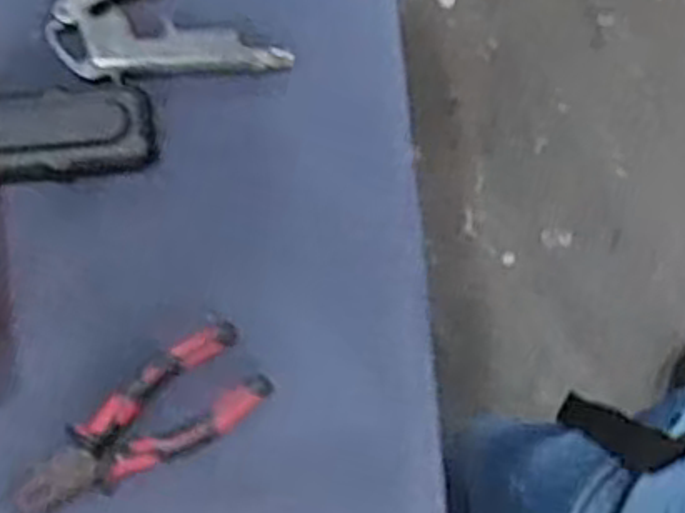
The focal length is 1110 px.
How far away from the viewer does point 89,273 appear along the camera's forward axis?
2.097ft

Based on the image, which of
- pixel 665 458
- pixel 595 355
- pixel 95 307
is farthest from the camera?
pixel 595 355

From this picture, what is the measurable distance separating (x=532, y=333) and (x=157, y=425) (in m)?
0.86

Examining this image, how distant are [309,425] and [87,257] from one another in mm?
160

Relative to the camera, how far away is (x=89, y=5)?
65.5cm

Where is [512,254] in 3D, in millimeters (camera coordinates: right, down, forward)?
(219, -3, 1421)

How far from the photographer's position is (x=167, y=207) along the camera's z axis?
0.64 m

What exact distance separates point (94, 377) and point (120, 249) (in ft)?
0.25

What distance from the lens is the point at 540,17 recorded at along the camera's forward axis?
1.48m

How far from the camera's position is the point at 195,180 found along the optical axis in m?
0.65

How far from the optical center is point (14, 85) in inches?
25.46

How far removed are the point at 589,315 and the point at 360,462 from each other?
2.797 ft

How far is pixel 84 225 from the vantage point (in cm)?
64.1

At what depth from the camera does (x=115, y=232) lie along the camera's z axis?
64.1 cm

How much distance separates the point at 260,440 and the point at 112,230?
0.15 meters

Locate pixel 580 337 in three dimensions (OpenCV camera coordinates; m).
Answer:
(0.307, 0.104, 1.420)

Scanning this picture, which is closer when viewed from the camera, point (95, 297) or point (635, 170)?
point (95, 297)

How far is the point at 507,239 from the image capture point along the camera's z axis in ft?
4.67

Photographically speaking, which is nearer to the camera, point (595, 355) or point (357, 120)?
point (357, 120)

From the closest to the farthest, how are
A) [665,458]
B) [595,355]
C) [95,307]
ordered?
[665,458], [95,307], [595,355]

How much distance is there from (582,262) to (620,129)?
0.18 meters

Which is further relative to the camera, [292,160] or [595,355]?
[595,355]

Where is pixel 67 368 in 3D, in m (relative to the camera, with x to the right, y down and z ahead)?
(-0.157, 0.064, 0.634)
